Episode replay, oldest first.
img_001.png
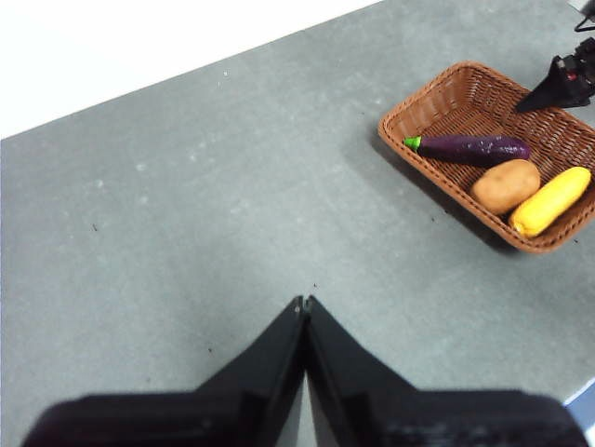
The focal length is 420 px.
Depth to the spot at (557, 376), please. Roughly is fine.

~456 mm

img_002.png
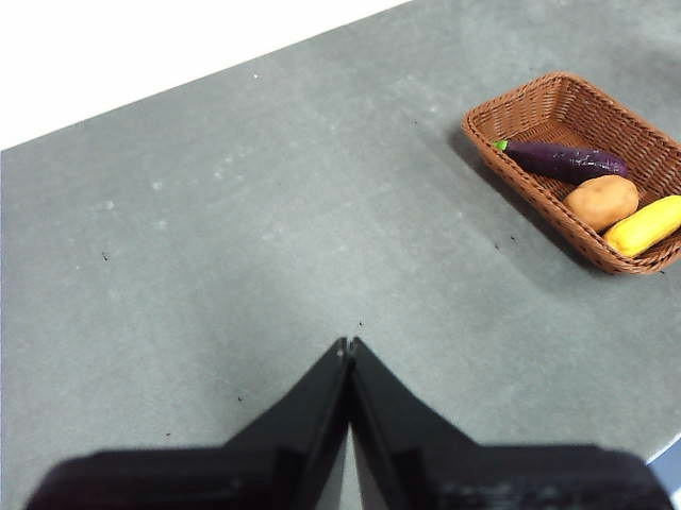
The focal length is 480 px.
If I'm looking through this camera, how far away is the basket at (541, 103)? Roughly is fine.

~671 mm

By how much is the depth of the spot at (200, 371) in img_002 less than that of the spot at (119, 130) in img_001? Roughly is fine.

214 mm

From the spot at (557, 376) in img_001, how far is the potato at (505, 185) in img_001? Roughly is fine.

~228 mm

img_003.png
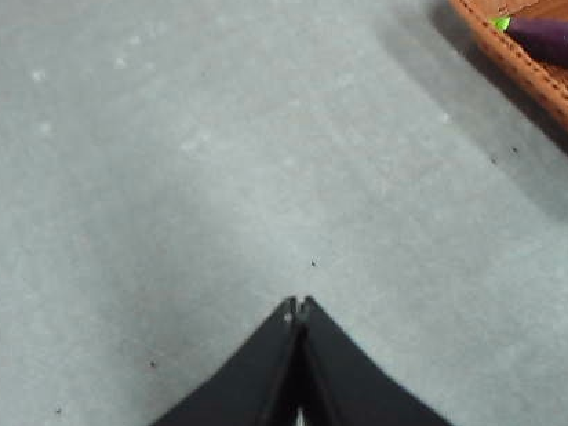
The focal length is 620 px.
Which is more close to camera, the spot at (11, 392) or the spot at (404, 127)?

the spot at (11, 392)

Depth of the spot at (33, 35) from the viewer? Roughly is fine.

~663 mm

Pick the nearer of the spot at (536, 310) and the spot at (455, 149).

the spot at (536, 310)

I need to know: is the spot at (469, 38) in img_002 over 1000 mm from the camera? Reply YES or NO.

NO

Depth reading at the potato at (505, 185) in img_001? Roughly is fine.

~535 mm

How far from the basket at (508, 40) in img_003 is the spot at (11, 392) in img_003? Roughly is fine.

~501 mm

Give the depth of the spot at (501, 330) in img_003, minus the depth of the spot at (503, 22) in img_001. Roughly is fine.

-380 mm

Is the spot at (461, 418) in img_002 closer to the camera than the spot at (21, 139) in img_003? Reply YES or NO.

YES

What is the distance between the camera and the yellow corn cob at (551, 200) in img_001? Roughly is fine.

~517 mm

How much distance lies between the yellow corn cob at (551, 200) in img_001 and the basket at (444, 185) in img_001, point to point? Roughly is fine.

~125 mm

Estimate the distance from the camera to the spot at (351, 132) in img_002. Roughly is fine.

~702 mm

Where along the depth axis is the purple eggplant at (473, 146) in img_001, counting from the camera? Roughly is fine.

~585 mm

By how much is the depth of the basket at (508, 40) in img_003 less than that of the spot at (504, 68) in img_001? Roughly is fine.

213 mm

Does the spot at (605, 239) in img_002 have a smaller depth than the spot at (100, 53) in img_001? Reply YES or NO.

YES

